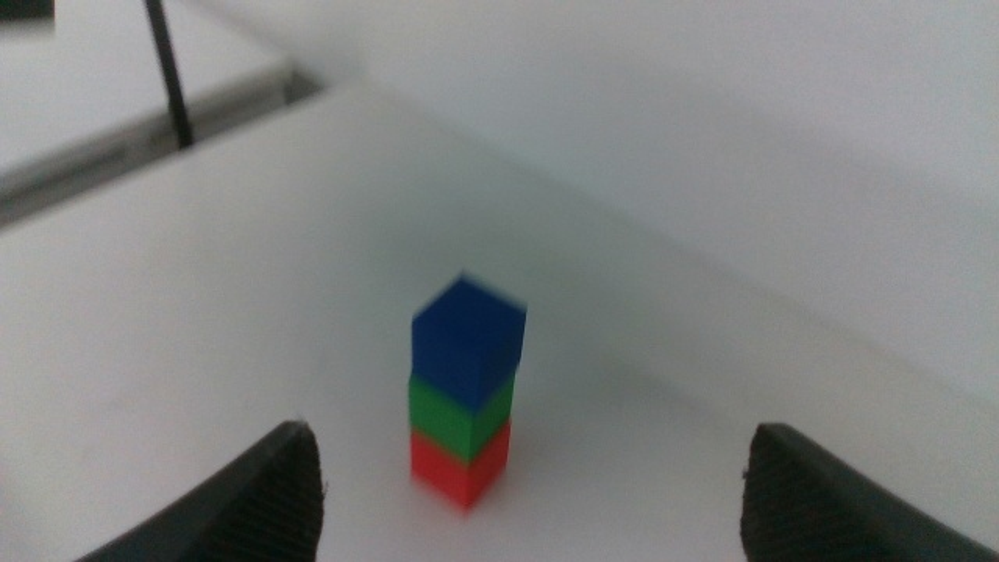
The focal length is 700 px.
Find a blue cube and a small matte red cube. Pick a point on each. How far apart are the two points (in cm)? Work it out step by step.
Blue cube: pixel (470, 325), depth ≈ 41.2 cm
Small matte red cube: pixel (459, 478), depth ≈ 46.9 cm
Gap across the image ≈ 10.5 cm
Depth gap = 46.9 − 41.2 = 5.7 cm
Total distance = √(gap across the image² + depth gap²) = √(10.5² + 5.7²) = 11.9 cm
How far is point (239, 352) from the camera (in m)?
0.570
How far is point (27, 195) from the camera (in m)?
0.776
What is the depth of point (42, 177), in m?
0.782
